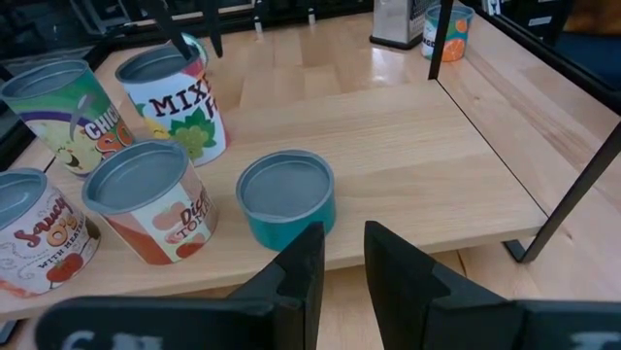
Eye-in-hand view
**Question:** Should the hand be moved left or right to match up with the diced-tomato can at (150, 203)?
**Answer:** Left

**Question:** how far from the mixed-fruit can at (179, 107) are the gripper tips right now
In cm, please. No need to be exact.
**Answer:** 19 cm

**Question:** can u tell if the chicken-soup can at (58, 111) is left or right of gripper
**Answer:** Left

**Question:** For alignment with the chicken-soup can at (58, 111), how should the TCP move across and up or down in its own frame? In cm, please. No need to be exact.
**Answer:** Left: 20 cm; up: 2 cm

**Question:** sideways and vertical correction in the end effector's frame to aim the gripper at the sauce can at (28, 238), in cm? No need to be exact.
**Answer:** Left: 18 cm; down: 4 cm

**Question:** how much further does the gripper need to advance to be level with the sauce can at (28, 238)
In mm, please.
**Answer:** 62 mm

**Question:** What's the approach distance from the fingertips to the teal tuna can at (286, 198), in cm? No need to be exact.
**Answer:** 9 cm

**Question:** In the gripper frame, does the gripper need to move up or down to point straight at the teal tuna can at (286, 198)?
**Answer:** Down

